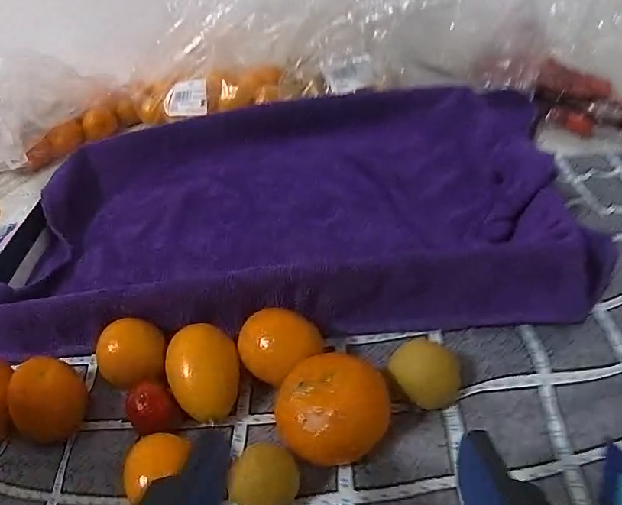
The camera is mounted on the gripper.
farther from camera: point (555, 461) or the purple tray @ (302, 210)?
The purple tray @ (302, 210)
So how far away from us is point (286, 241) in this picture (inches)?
10.5 inches
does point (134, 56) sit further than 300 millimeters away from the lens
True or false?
True
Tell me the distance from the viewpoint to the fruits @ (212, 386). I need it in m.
0.178 meters
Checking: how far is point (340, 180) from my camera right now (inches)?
12.1 inches
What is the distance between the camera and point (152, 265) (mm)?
271 millimeters
